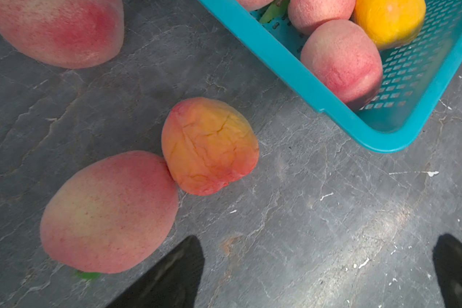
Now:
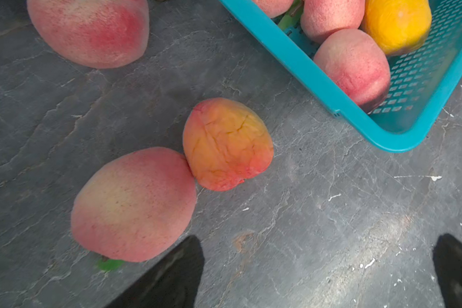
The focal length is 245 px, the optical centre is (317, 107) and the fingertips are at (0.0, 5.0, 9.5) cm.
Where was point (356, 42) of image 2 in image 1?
[344, 34]
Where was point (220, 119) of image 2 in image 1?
[198, 120]
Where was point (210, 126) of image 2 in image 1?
[188, 128]
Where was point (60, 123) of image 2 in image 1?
[34, 127]
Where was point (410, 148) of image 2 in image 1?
[401, 147]
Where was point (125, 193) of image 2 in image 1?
[95, 204]
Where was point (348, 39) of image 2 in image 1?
[336, 31]
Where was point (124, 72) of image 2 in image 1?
[100, 71]
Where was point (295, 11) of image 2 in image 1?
[281, 0]
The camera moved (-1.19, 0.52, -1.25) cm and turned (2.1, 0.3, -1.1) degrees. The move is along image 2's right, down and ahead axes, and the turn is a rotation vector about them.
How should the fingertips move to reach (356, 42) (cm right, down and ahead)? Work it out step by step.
In image 1: (344, 34)
Lens distortion: small
Corrected for the turn = (344, 34) rotated by (-2.1, -0.3, 1.1) degrees = (344, 44)
Shift in x = 344 − 356 = -12 px
Pixels from centre = 344 − 317 = 27 px
Depth = (focal length × move right − pixels from centre × move ahead) ÷ shift = (245 × (-1.19) − 27 × (-1.25)) ÷ (-12) = (-291.55 − (-33.75)) ÷ (-12) = -257.8 ÷ (-12) = 21.5 cm
Right of the camera ≈ 3.4 cm
Down from the camera ≈ -5.4 cm
Offset = (right, down, depth) − fingertips = (3.4, -5.4, 21.5) − (0.0, 5.0, 9.5) = (3.4, -10.4, 12.0) cm
Between the fingers? no
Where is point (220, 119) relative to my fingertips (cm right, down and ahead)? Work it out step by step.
In image 1: (198, 120)
Lens distortion: small
Corrected for the turn = (198, 120) rotated by (-2.1, -0.3, 1.1) degrees = (196, 127)
Shift in x = 196 − 220 = -24 px
Pixels from centre = 196 − 317 = -121 px
Depth = (focal length × move right − pixels from centre × move ahead) ÷ shift = (245 × (-1.19) − (-121) × (-1.25)) ÷ (-24) = (-291.55 − 151.25) ÷ (-24) = -442.8 ÷ (-24) = 18.4 cm
Right of the camera = (x − centre x) × depth ÷ focal length = (220 − 317) × 18.4 ÷ 245 = -7.3 cm
Down from the camera = (y − centre y) × depth ÷ focal length = (119 − 107) × 18.4 ÷ 245 = 0.9 cm
Offset = (right, down, depth) − fingertips = (-7.3, 0.9, 18.4) − (0.0, 5.0, 9.5) = (-7.3, -4.1, 8.9) cm
Between the fingers? no
